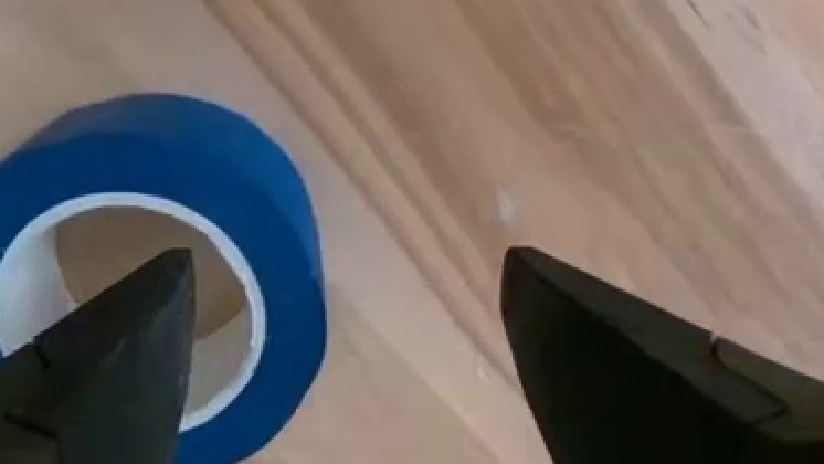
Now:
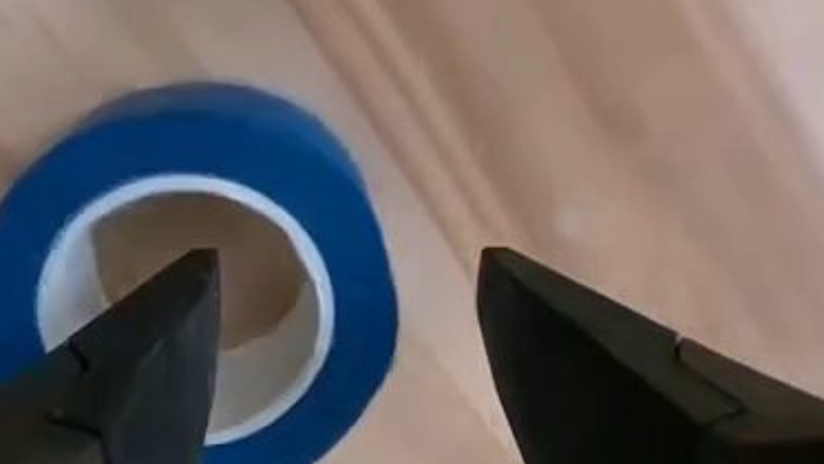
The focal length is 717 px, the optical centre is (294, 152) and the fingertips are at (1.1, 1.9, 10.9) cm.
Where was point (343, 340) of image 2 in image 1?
[276, 338]
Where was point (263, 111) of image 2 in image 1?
[193, 124]
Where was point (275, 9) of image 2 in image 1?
[200, 21]
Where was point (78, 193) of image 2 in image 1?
[24, 208]
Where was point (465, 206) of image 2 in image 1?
[402, 194]
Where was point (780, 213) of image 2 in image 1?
[719, 188]
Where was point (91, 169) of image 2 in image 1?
[36, 185]
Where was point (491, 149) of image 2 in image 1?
[424, 140]
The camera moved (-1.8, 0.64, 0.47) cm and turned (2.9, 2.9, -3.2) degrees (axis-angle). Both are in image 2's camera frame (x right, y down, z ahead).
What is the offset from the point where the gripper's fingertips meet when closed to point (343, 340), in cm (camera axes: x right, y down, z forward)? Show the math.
Match in image 1: (276, 338)
Lens distortion: small
With the camera's turn undone = (276, 338) rotated by (-2.9, -2.9, 3.2) degrees = (228, 376)
Parallax in x = 228 − 343 = -115 px
Pixels from centre = 228 − 294 = -66 px
Depth = (focal length × move right − pixels from centre × move ahead) / parallax = (717 × (-1.8) − (-66) × 0.47) / (-115) = (-1290.6 − (-31.02)) / (-115) = -1259.58 / (-115) = 11.0 cm
Right of the camera = (x − centre x) × depth / focal length = (343 − 294) × 11.0 / 717 = 0.8 cm
Down from the camera = (y − centre y) × depth / focal length = (340 − 152) × 11.0 / 717 = 2.9 cm
Offset = (right, down, depth) − fingertips = (0.8, 2.9, 11.0) − (1.1, 1.9, 10.9) = (-0.3, 1.0, 0.1) cm
Between the fingers? yes
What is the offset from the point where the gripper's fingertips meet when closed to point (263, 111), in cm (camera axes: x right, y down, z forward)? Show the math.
Match in image 1: (193, 124)
Lens distortion: small
With the camera's turn undone = (193, 124) rotated by (-2.9, -2.9, 3.2) degrees = (157, 154)
Parallax in x = 157 − 263 = -106 px
Pixels from centre = 157 − 294 = -137 px
Depth = (focal length × move right − pixels from centre × move ahead) / parallax = (717 × (-1.8) − (-137) × 0.47) / (-106) = (-1290.6 − (-64.39)) / (-106) = -1226.21 / (-106) = 11.6 cm
Right of the camera = (x − centre x) × depth / focal length = (263 − 294) × 11.6 / 717 = -0.5 cm
Down from the camera = (y − centre y) × depth / focal length = (111 − 152) × 11.6 / 717 = -0.7 cm
Offset = (right, down, depth) − fingertips = (-0.5, -0.7, 11.6) − (1.1, 1.9, 10.9) = (-1.6, -2.6, 0.7) cm
Between the fingers? no
